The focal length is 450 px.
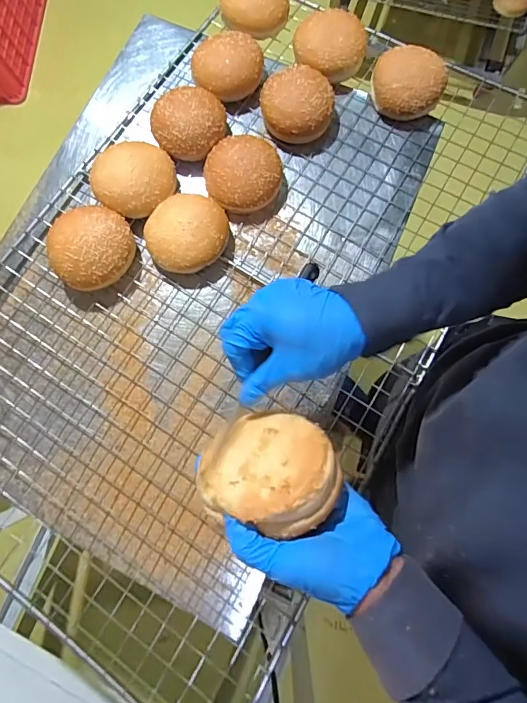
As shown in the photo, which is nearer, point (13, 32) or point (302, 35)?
point (302, 35)

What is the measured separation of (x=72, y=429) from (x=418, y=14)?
1.450 m

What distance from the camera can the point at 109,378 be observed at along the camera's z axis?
568 mm

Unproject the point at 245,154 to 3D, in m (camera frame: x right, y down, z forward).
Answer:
(-0.024, -0.258, 0.540)

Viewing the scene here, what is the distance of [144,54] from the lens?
2.024 feet

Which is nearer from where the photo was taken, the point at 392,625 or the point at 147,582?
the point at 392,625

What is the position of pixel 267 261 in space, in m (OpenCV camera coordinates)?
(0.004, -0.124, 0.578)

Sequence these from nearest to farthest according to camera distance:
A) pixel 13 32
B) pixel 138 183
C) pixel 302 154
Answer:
pixel 138 183 < pixel 302 154 < pixel 13 32

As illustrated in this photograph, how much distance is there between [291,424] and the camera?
15.39 inches

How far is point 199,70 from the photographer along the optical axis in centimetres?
55.7

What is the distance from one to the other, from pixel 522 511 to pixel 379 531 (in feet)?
0.353

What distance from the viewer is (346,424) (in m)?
0.550

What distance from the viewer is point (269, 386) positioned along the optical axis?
14.90 inches

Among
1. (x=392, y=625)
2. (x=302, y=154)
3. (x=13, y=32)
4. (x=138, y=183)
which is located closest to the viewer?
(x=392, y=625)

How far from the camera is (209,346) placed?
22.32 inches

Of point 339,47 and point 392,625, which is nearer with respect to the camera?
point 392,625

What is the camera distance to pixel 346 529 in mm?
364

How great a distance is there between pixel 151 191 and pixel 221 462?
35.3 centimetres

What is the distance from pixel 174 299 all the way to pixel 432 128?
432 millimetres

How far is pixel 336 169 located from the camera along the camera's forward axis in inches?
23.32

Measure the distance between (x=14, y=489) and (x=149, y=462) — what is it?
0.163 m

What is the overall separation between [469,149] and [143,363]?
52.7 cm

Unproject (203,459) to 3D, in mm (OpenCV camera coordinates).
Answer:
(-51, 83, 389)
